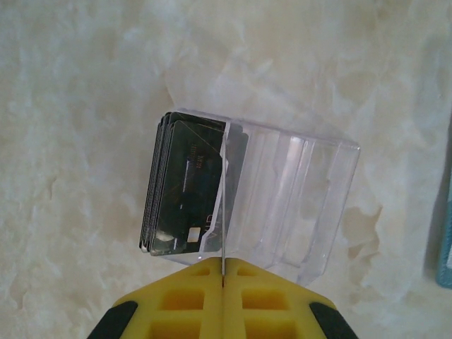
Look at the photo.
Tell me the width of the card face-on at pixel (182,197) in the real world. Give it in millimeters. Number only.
47

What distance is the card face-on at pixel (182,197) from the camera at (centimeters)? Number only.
18.0

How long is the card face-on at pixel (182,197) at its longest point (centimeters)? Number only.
9.2

